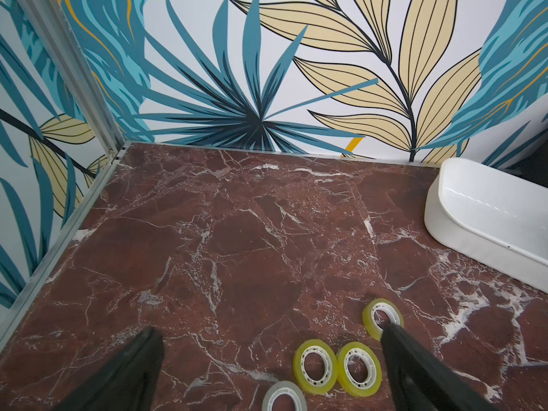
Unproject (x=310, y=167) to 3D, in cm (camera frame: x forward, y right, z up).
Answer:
(47.1, 7.5, 7.2)

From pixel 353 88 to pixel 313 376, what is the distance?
427 millimetres

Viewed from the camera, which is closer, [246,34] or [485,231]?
[246,34]

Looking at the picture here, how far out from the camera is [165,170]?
1.425 ft

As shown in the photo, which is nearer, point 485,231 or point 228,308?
point 228,308

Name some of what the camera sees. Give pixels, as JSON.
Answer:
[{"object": "transparent tape", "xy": [315, 366]}]

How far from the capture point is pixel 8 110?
30.2cm

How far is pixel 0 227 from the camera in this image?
300 millimetres

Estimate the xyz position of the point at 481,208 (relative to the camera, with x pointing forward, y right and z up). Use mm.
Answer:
(446, 397, -6)

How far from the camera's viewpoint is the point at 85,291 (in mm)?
297

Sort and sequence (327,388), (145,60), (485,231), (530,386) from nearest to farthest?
1. (327,388)
2. (530,386)
3. (145,60)
4. (485,231)

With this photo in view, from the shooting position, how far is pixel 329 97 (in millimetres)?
433

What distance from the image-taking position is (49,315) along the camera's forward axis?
0.28 m

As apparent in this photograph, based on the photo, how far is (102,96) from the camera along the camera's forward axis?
1.415 feet

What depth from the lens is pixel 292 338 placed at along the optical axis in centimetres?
28.7

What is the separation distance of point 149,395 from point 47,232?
431 millimetres

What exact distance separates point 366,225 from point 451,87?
28.6cm

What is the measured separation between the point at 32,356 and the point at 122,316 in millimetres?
91
